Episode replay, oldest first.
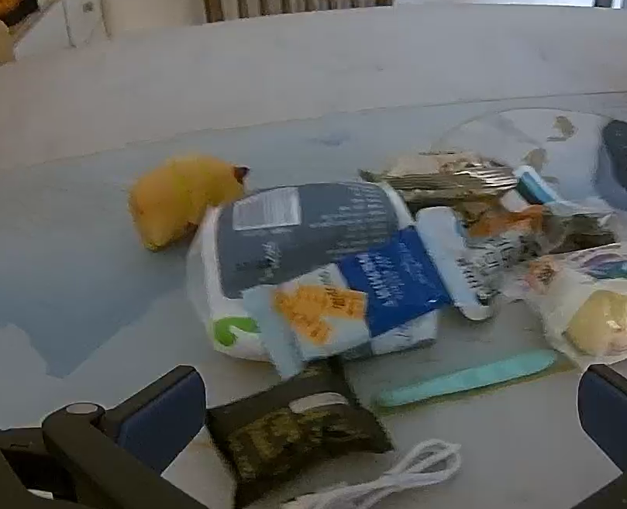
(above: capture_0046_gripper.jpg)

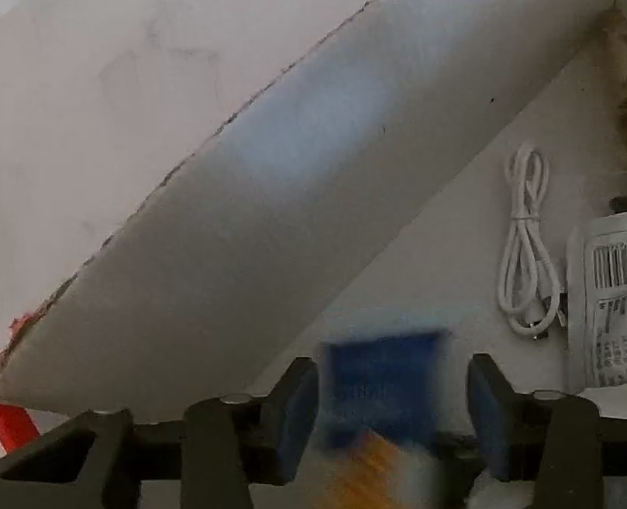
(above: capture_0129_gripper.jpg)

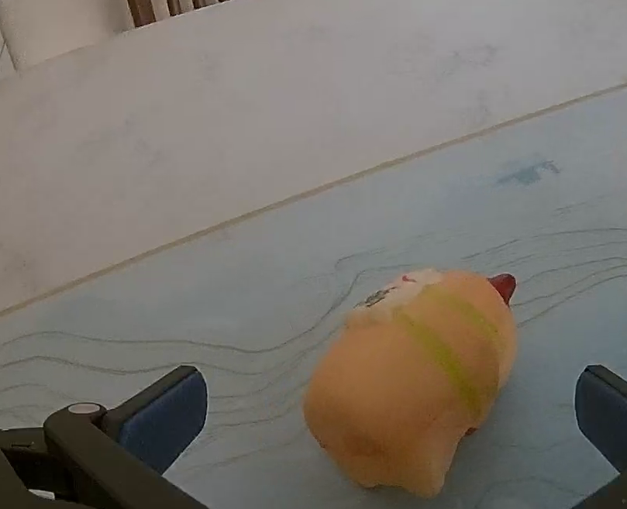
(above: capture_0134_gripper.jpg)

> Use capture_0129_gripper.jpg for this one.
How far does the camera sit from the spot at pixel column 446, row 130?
20.0 cm
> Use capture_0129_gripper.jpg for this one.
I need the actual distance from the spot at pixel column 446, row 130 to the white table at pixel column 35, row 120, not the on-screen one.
25.0 cm
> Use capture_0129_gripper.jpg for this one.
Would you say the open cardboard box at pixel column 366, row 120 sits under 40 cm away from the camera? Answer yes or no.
yes
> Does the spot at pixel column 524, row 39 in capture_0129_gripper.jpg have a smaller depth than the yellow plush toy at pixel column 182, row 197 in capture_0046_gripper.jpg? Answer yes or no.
yes
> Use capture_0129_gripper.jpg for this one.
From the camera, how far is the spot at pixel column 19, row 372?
12.6 cm
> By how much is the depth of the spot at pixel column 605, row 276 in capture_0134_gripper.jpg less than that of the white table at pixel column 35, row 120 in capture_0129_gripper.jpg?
10.2 cm
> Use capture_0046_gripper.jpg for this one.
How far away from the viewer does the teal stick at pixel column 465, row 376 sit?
27.0 cm
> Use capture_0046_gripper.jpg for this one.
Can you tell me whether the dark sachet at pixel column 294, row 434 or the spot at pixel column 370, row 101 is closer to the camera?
the dark sachet at pixel column 294, row 434
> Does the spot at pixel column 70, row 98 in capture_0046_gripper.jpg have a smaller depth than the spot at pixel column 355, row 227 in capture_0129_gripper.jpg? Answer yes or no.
no
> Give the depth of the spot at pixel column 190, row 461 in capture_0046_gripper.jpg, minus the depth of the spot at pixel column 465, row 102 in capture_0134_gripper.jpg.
-7.4 cm
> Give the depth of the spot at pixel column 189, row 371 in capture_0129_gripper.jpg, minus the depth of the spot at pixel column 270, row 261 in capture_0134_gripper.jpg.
-6.8 cm
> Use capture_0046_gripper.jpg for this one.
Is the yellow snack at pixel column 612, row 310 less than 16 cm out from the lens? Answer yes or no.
no
